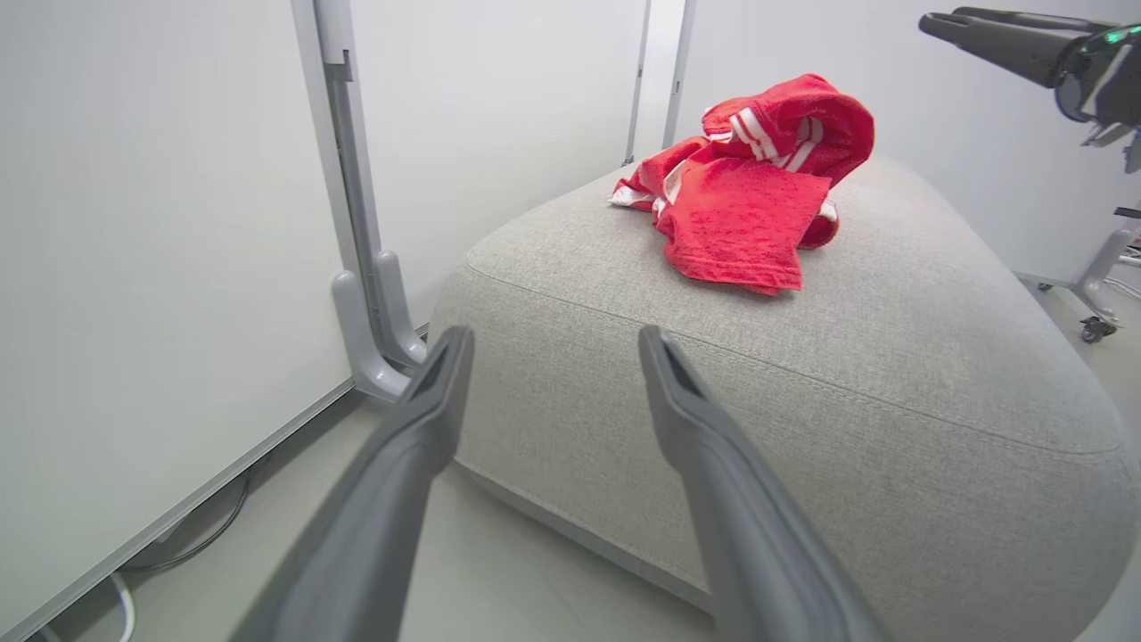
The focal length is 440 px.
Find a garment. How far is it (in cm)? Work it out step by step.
Location: (734, 185)
Endpoints: (676, 268), (850, 97)
Span in the image = √((850 - 676)² + (268 - 97)²) = 244 px
Actual span ≈ 17.5 cm
Distance = focal length · actual span / span in the image = 440 · 17.5 / 244 = 31.6 cm
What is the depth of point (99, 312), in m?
0.350
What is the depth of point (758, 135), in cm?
34.8
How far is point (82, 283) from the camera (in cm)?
33.5
